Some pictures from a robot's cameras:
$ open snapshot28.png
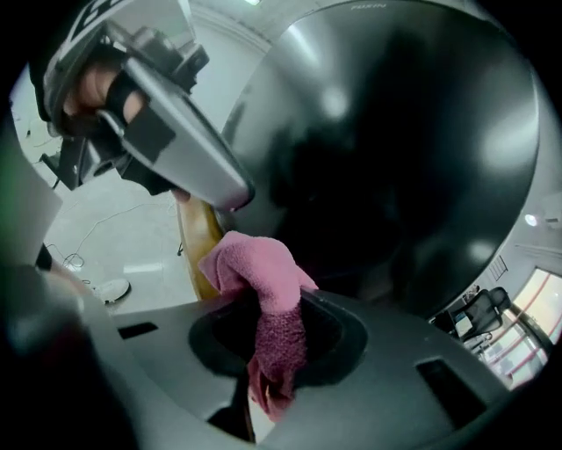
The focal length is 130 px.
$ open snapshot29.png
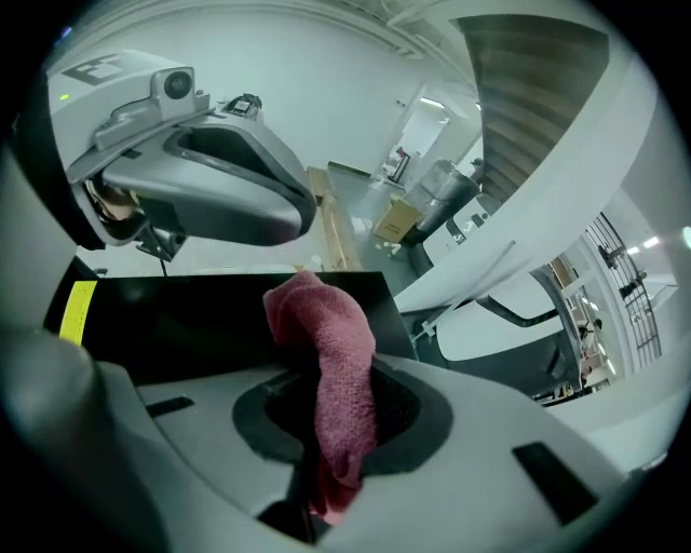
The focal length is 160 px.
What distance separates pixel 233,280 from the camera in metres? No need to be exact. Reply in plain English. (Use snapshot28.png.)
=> Pixel 233,280 sits about 0.10 m away.
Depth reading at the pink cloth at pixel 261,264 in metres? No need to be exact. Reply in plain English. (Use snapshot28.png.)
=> Roughly 0.08 m.
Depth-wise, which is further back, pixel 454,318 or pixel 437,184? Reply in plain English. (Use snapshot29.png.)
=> Pixel 437,184 sits farther back.
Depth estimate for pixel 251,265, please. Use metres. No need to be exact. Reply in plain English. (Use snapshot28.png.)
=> That's 0.08 m.
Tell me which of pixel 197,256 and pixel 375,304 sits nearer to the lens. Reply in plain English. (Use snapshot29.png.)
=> Pixel 375,304.
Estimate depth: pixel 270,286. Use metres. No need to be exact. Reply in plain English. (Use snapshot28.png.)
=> Approximately 0.08 m.
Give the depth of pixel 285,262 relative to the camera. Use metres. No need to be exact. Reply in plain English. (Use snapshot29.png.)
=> Somewhere near 1.70 m.
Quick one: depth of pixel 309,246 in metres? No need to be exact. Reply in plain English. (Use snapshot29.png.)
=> Close to 1.93 m.
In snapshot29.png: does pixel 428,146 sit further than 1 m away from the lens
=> Yes
